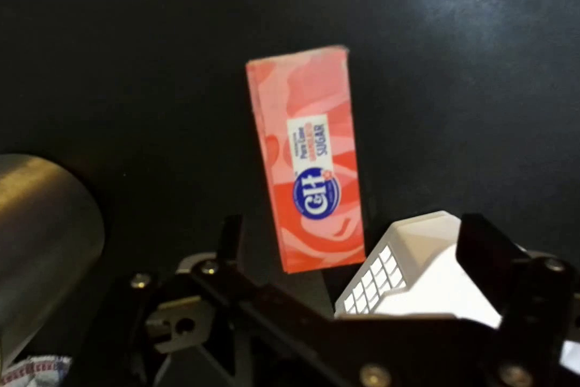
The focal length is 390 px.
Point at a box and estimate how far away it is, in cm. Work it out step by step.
Position in the image: (298, 81)
Opposite edges: (295, 54), (328, 266)
Size in pixels = sqrt((328 - 295)^2 + (266 - 54)^2) = 215 px
Real size: about 9.6 cm
Distance from the camera = focal length * real size / size in pixels = 390 * 9.6 / 215 = 17.4 cm
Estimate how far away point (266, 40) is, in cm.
30.7
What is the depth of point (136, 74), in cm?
31.4
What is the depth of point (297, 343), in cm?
8.0
